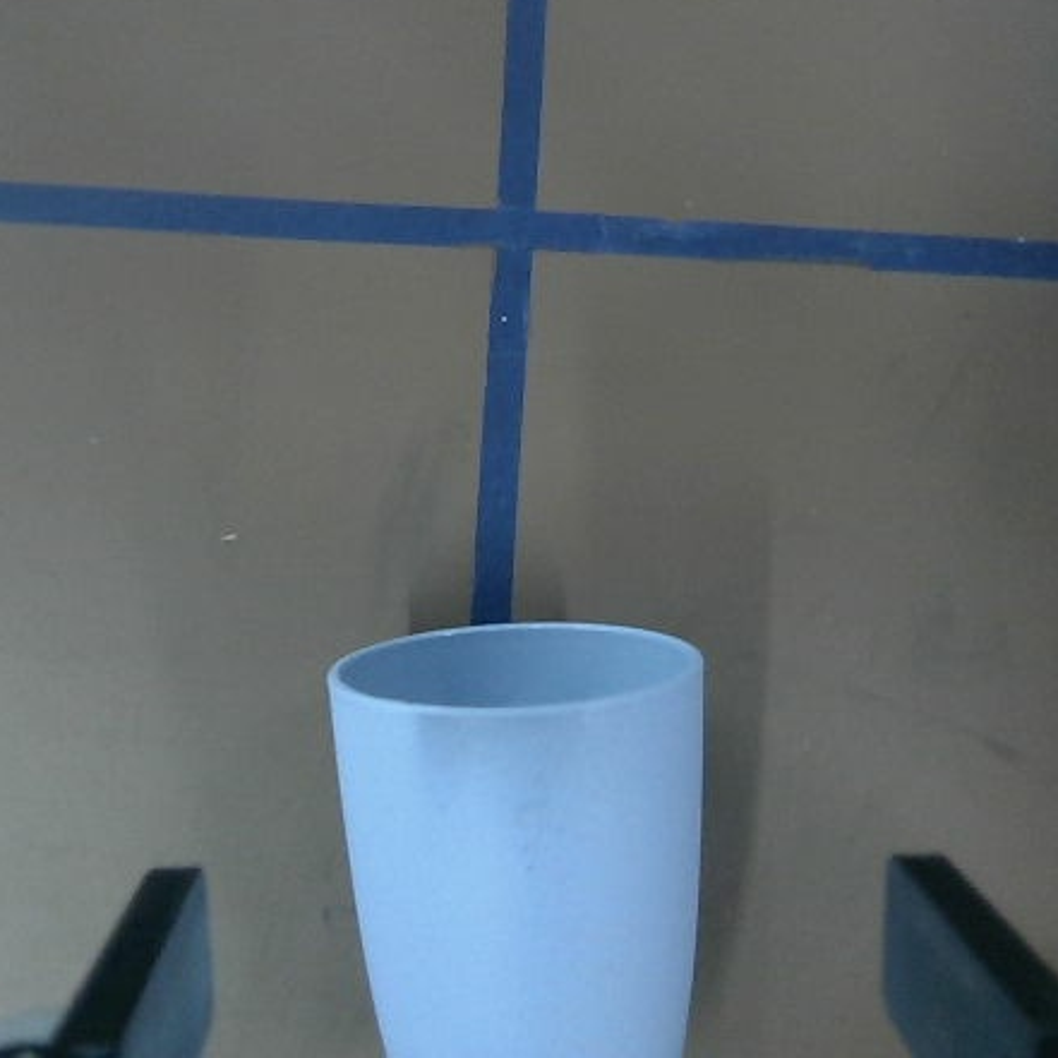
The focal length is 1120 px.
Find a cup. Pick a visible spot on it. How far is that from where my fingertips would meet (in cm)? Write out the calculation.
Where the fingertips would meet: at (538, 887), depth ≈ 16.0 cm
Cup: at (521, 843), depth ≈ 20.3 cm
Ahead = object depth - fingertip depth = 20.3 - 16.0 = 4.3 cm
Right of the fingertips ≈ 0.0 cm
Down from the fingertips ≈ 0.7 cm
Total distance = sqrt(ahead^2 + right^2 + down^2) = sqrt(4.3^2 + 0.0^2 + 0.7^2) = 4.4 cm
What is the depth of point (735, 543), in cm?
27.8
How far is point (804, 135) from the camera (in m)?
0.281
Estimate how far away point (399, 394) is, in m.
0.277
